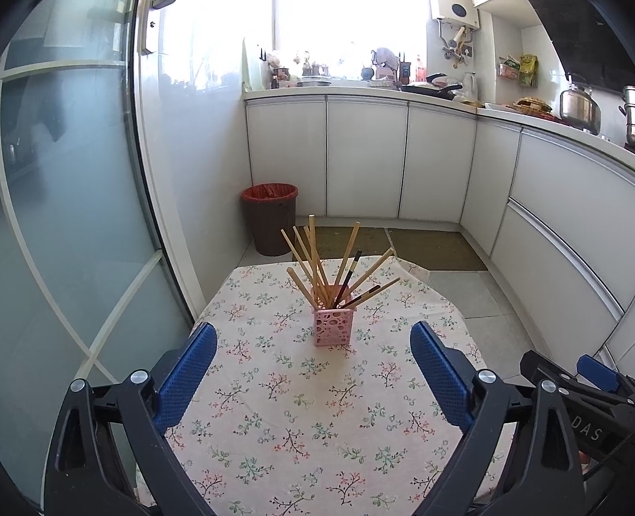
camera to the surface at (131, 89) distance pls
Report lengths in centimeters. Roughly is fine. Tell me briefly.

Seen from the camera, the surface at (131, 89) lies at a depth of 25 centimeters.

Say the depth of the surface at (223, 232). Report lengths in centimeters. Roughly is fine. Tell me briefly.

From the lens, the surface at (223, 232) is about 97 centimeters away.

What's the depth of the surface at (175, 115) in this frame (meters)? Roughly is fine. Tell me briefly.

From the viewpoint of this photo, the surface at (175, 115) is 0.54 meters away.

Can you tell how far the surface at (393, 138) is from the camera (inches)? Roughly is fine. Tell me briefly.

Looking through the camera, the surface at (393, 138) is about 43 inches away.

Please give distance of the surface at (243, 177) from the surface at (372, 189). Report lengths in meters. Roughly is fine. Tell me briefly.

Going straight from the surface at (243, 177) to the surface at (372, 189) covers 0.66 meters.

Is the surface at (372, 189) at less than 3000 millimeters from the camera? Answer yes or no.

Yes

